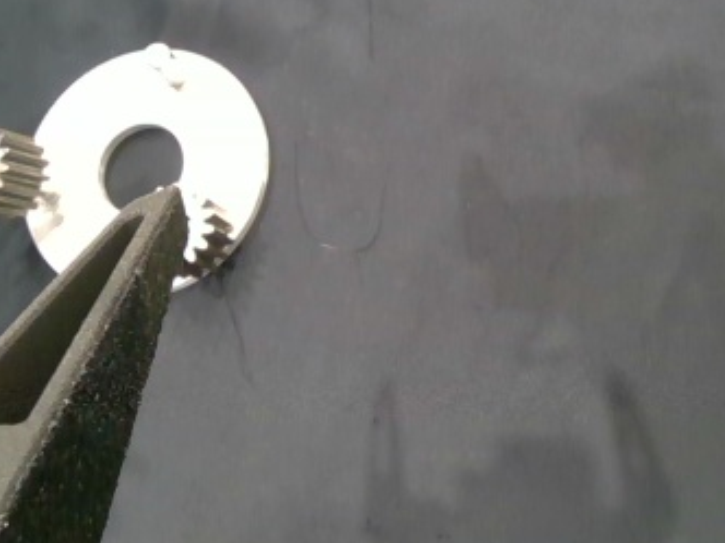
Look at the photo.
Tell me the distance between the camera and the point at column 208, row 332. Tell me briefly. 36.2 centimeters.
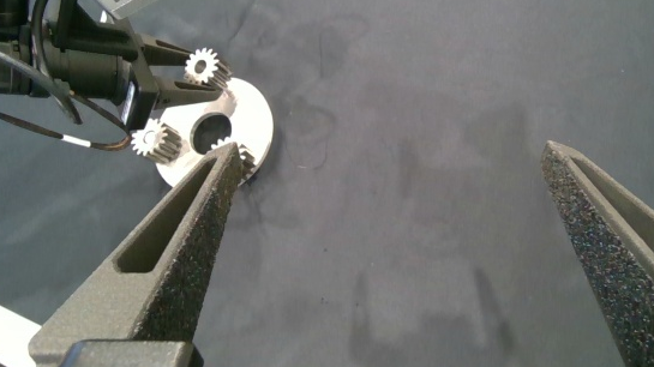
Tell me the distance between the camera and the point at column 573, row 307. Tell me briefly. 30.7 centimeters.
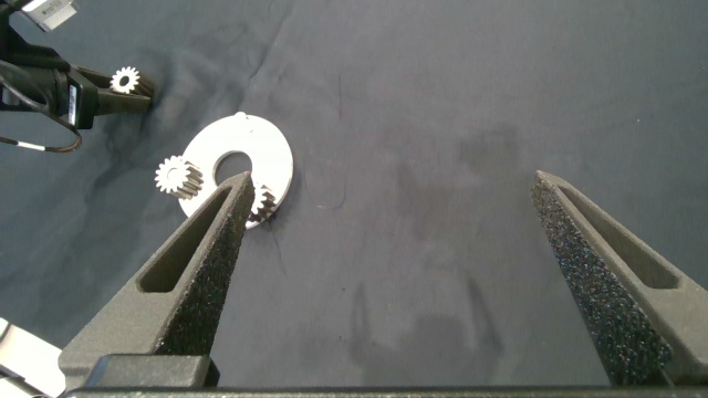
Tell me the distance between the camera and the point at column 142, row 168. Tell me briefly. 43.6 centimeters.
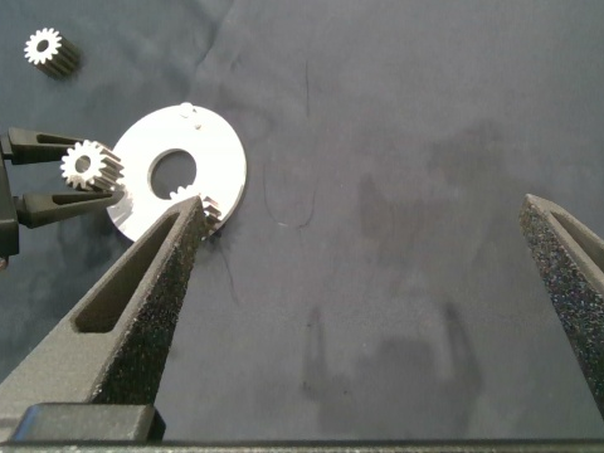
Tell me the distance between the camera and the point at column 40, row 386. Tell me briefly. 6.9 centimeters.
